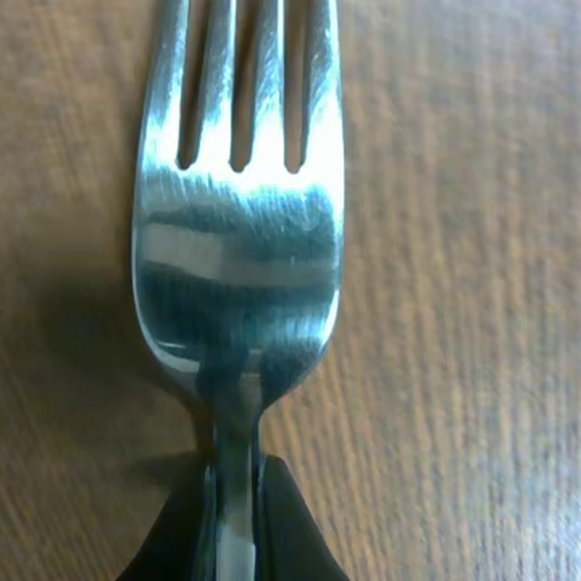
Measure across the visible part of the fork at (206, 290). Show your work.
True size ≈ 3.1 cm
Edge pixels: (134, 290), (339, 290)
Size in the image = 339 - 134 = 205 px
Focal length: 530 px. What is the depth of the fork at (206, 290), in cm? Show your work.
Distance from the camera = focal length × true size / size in the image = 530 × 3.1 / 205 = 8.0 cm
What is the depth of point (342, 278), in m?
0.08
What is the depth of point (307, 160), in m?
0.07
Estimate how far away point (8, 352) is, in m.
0.09
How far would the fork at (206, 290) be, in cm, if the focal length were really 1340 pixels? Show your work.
Distance from the camera = focal length × true size / size in the image = 1340 × 3.1 / 205 = 20.3 cm
